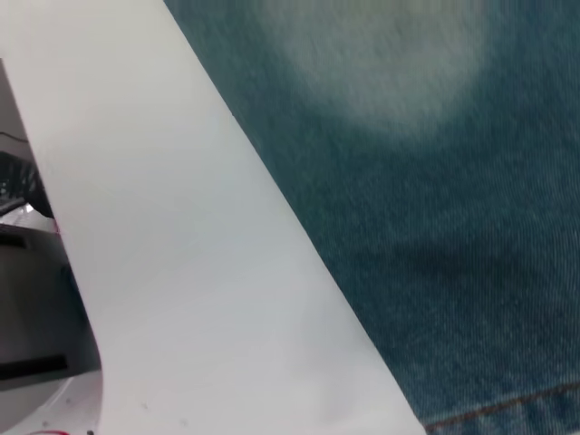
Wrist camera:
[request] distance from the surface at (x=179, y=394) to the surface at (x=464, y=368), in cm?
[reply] 12.5
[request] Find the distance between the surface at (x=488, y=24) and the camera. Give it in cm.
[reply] 23.0
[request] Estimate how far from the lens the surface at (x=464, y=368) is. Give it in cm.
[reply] 22.8
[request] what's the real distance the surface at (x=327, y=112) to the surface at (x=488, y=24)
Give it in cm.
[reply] 7.5
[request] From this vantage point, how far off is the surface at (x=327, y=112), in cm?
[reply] 24.3
